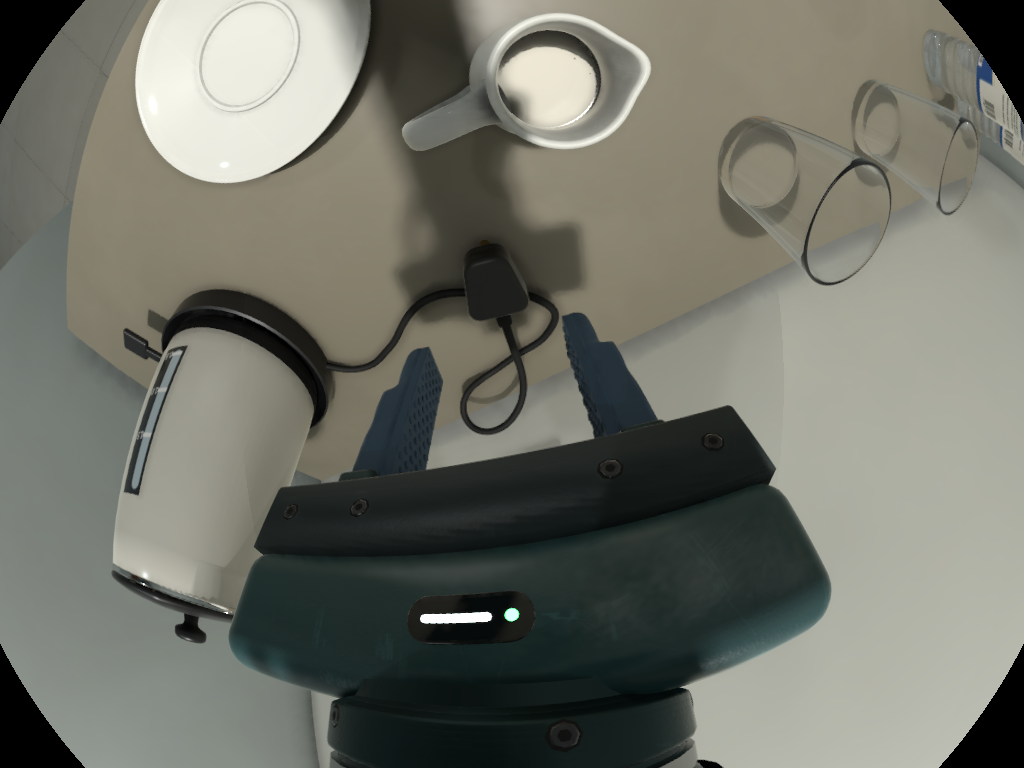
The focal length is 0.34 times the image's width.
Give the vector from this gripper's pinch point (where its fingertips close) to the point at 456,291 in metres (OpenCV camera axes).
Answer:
(-0.032, -0.047, 0.072)

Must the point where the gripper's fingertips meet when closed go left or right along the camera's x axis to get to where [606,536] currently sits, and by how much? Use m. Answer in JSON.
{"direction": "right", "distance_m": 0.020}

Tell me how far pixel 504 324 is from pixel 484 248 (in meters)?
0.054

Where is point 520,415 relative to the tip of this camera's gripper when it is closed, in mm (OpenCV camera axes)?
(14, 47, 193)

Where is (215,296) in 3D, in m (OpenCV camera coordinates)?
(-0.222, -0.066, 0.186)

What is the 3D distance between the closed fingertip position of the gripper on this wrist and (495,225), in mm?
95

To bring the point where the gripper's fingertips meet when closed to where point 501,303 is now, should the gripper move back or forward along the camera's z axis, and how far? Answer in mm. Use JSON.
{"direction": "forward", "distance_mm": 51}

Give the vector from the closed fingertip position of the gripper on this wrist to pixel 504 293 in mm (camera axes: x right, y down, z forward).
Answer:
(1, -38, 45)

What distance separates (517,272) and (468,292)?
0.032 meters

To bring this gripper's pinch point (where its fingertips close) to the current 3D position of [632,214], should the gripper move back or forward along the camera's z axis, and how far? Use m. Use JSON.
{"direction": "forward", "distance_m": 0.046}

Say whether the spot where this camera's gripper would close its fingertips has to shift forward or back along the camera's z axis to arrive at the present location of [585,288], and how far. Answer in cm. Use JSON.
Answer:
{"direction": "forward", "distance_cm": 9.3}

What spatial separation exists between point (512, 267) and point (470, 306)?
0.115 ft

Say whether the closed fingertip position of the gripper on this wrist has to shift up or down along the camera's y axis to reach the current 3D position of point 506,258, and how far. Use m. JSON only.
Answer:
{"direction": "up", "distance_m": 0.054}

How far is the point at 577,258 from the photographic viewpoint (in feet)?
0.734

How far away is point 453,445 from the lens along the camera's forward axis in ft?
1.232

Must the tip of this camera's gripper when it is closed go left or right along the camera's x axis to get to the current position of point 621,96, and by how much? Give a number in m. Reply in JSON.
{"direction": "right", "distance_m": 0.043}

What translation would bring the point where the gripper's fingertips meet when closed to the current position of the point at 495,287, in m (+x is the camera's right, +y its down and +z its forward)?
(-0.004, -0.040, 0.041)

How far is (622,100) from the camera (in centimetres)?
8.5

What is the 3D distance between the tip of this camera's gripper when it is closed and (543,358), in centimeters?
15.3

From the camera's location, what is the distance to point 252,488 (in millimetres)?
171
